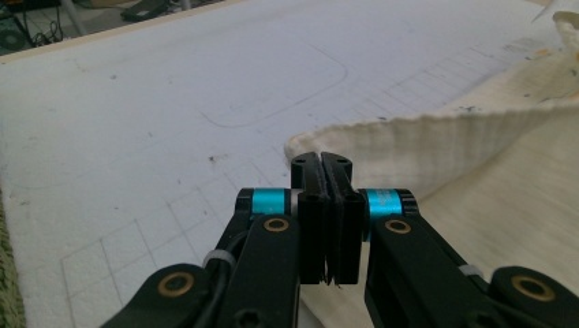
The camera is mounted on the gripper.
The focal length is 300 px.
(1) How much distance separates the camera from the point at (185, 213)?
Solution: 17.1 cm
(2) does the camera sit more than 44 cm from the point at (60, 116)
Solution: nope
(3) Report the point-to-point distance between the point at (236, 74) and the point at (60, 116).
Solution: 14.8 cm
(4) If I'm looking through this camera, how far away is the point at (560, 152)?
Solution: 19.9 cm
